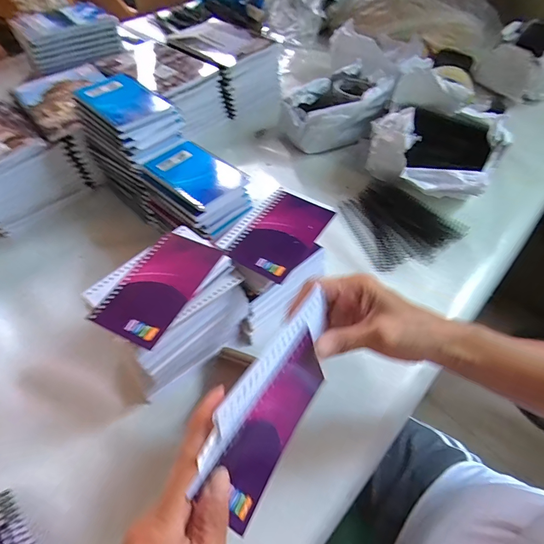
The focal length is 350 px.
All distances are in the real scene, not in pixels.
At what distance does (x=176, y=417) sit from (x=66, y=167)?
0.45 meters

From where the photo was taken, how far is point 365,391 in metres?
0.40

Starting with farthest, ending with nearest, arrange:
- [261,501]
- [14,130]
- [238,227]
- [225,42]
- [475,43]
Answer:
1. [475,43]
2. [225,42]
3. [14,130]
4. [238,227]
5. [261,501]

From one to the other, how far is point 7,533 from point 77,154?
1.659 ft

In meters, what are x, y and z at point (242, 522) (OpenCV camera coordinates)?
(-0.020, 0.169, 0.237)

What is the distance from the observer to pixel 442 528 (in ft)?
1.23

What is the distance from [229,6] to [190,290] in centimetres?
120.9

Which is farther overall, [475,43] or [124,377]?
[475,43]

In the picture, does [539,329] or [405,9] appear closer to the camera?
[405,9]

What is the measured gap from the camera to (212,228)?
0.47 m

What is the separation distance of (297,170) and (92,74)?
16.78 inches

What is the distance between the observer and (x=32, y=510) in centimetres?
33.0

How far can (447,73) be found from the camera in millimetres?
610

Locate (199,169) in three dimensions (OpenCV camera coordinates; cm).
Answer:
(-10.2, -14.4, 49.1)

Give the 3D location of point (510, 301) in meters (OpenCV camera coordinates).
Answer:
(1.071, 0.133, 1.571)

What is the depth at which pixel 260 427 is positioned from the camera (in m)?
0.24

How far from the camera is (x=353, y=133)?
2.225 feet

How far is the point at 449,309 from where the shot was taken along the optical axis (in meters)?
0.49

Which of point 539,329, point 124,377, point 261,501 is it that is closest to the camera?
point 261,501

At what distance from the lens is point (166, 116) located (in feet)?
1.61

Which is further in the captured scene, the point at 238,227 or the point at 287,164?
the point at 287,164

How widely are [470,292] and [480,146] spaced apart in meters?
0.26

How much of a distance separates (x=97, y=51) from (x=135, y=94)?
1.652 ft
